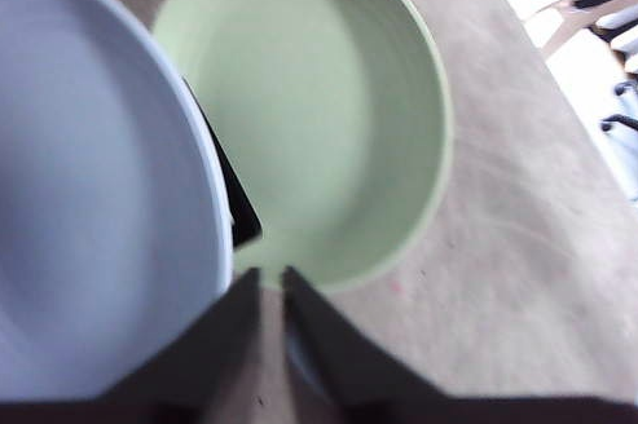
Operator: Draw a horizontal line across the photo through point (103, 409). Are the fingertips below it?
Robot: no
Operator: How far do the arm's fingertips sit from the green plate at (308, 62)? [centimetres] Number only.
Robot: 24.1
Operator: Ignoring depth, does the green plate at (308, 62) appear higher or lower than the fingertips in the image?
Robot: higher
